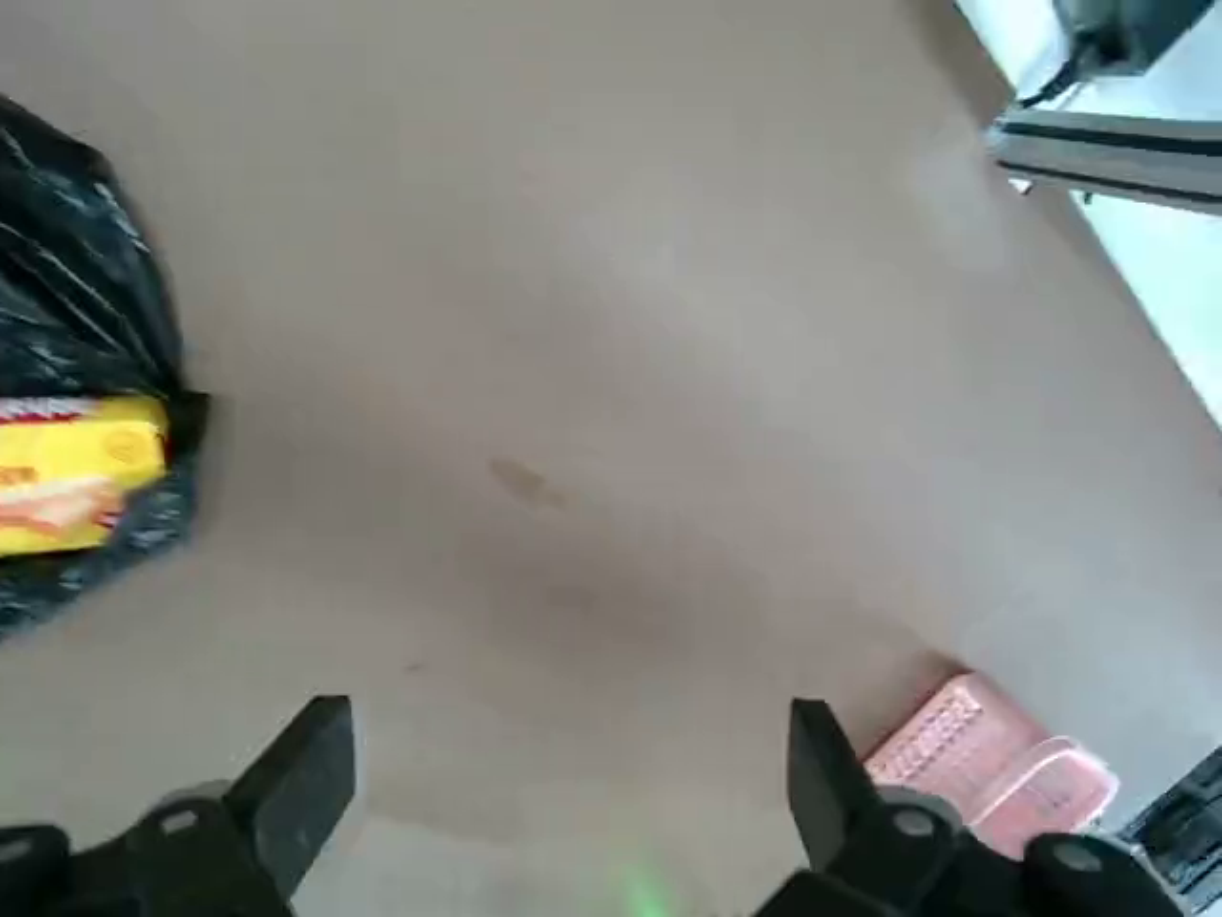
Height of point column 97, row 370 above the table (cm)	1.7
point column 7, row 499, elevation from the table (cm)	3.6
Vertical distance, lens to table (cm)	52.2
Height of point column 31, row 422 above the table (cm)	3.3
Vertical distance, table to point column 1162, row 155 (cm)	19.3
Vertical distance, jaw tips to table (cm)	41.3
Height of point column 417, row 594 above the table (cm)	0.0
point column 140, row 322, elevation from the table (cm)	1.9
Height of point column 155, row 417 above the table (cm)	2.9
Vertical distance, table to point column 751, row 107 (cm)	0.0
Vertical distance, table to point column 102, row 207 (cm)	2.7
